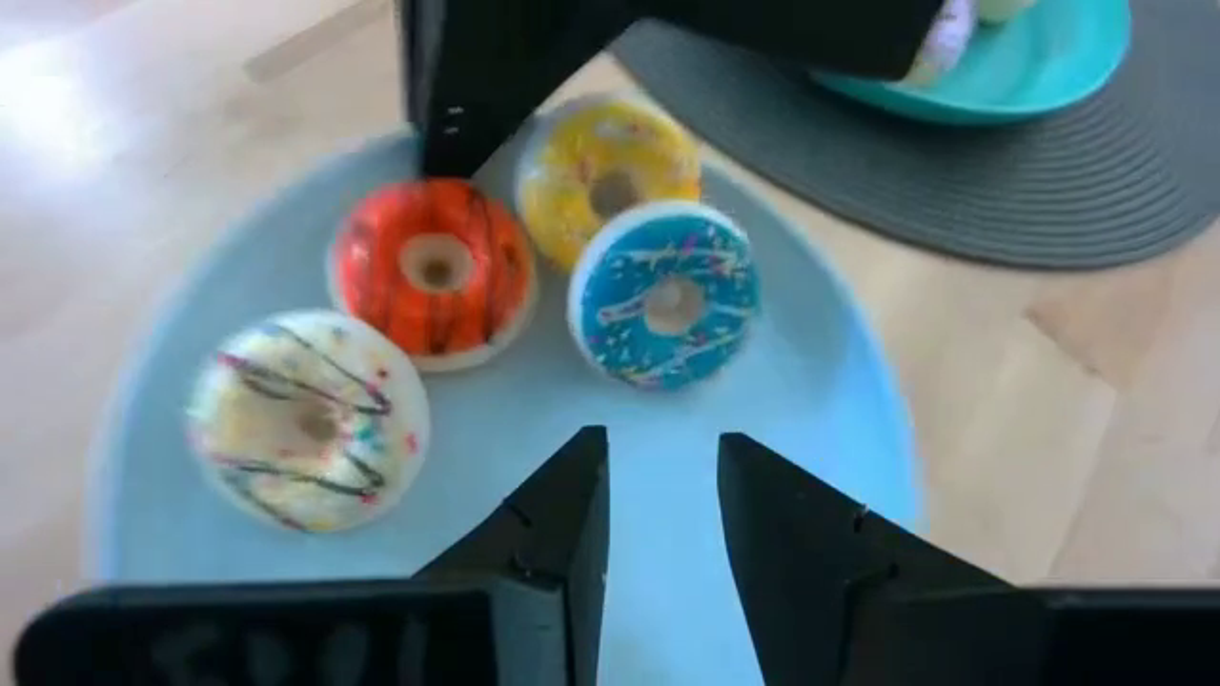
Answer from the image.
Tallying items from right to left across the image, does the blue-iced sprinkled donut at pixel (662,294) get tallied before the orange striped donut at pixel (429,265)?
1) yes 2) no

1)

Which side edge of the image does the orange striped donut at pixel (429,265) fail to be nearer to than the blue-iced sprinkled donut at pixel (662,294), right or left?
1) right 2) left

1)

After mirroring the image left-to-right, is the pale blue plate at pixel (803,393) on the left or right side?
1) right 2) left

2)

